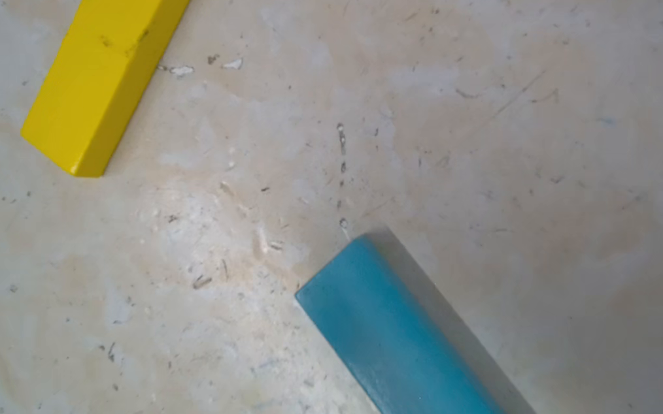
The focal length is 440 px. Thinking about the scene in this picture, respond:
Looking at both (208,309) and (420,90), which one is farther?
(208,309)

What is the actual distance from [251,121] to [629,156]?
12.8cm

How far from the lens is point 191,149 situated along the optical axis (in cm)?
17.2

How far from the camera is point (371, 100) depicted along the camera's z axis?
153 millimetres

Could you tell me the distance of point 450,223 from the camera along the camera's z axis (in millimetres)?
149

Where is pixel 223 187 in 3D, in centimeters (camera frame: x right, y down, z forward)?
(-4.1, -0.7, 17.0)

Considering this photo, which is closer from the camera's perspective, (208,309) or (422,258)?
(422,258)

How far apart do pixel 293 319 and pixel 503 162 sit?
0.091 m

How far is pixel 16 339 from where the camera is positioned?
198mm

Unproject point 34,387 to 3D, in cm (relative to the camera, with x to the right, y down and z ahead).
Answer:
(-12.7, 7.2, 19.7)

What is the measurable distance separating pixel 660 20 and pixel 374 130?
0.307 feet

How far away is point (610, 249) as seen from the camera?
136 millimetres

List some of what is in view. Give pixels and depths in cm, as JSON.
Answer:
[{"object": "worktop", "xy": [609, 79], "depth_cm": 13.4}, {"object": "loose teal bar", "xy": [416, 377], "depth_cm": 14.1}]

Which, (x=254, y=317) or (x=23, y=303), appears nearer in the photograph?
(x=254, y=317)

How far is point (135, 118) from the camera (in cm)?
17.7

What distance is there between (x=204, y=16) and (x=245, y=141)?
0.048 m

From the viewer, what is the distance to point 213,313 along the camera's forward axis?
0.174m

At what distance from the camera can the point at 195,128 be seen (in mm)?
171
